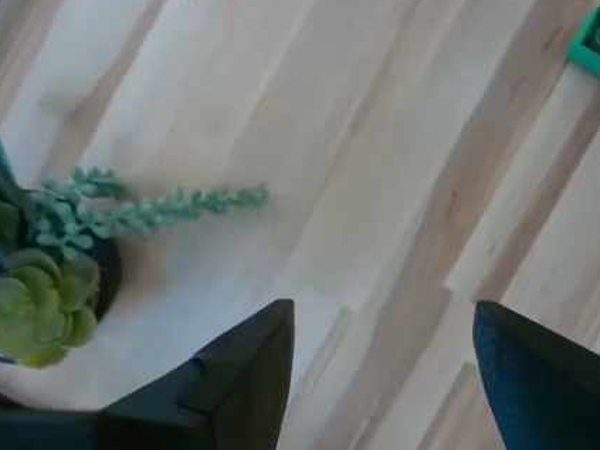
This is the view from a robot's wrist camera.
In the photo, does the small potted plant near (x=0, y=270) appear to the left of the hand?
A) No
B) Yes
B) Yes
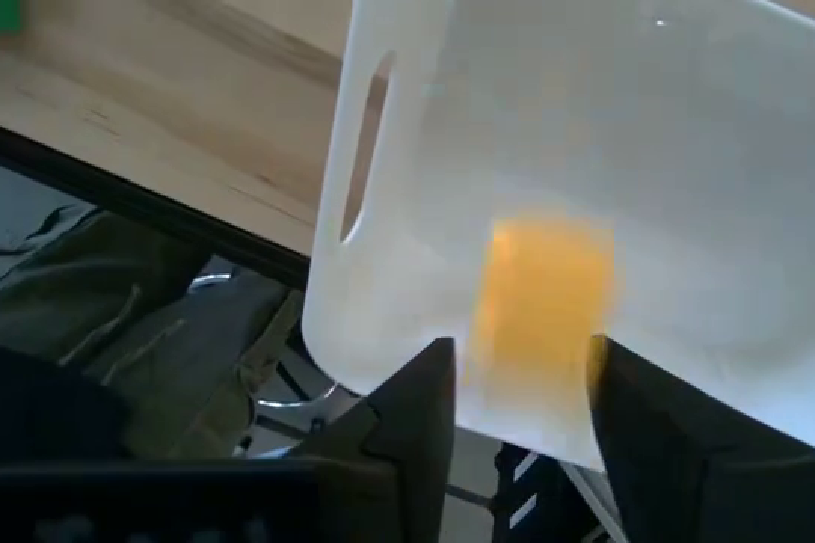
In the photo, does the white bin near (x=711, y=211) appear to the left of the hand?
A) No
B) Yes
A) No
